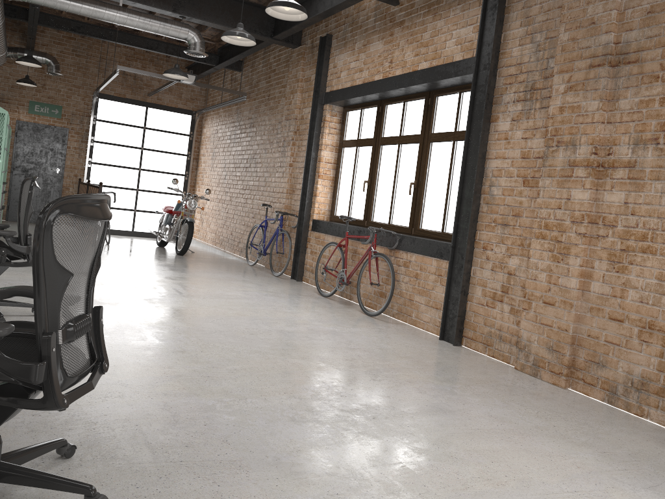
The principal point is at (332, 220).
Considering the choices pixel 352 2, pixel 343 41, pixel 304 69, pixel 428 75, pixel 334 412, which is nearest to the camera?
pixel 334 412

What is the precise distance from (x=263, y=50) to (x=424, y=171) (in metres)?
5.38

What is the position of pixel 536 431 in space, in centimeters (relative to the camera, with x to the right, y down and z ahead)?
(117, 121, 329)

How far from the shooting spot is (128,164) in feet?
42.8

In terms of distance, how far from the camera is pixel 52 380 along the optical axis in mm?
1727

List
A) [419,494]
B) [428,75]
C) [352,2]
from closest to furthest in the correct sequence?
1. [419,494]
2. [428,75]
3. [352,2]

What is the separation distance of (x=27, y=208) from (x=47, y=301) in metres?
2.79

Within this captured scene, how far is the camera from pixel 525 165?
4.85 metres

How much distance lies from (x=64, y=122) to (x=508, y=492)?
1226 cm

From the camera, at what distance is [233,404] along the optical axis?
3.14 m

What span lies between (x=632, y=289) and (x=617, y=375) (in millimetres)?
605

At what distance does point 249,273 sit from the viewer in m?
8.52

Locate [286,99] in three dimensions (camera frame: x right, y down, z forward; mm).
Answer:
(-751, -1949, 9299)

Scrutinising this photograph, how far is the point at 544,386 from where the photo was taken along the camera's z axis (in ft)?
14.0

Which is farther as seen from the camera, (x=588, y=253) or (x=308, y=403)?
(x=588, y=253)

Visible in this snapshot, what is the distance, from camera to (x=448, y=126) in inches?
244

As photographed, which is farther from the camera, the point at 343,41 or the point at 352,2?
the point at 343,41

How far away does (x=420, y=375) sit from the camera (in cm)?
417

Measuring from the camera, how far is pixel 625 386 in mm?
3915

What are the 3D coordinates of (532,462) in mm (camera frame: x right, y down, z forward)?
(991, 1200, 2853)

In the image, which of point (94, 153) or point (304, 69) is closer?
point (304, 69)

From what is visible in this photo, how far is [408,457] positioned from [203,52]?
6.63 m

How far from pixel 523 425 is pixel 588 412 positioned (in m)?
0.69
